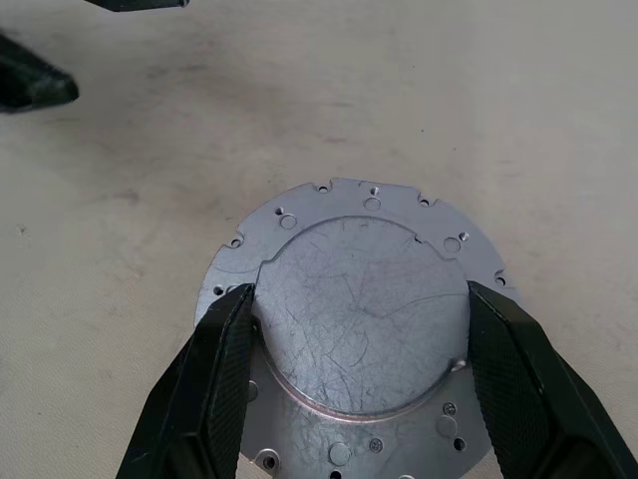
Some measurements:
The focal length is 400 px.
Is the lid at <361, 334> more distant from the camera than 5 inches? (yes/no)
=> no
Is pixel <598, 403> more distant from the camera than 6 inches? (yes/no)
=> no
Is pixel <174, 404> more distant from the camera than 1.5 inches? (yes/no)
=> yes
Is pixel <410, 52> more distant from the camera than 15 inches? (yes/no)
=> no
